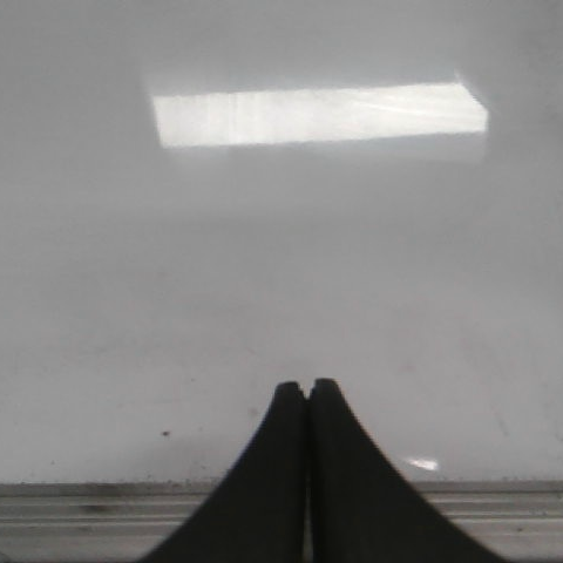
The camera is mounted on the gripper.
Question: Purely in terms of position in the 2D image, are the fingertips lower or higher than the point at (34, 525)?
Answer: Higher.

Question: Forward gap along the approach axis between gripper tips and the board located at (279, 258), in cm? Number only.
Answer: 5.2

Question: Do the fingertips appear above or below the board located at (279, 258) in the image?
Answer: Below.

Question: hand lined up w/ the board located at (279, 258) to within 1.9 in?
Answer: Yes.

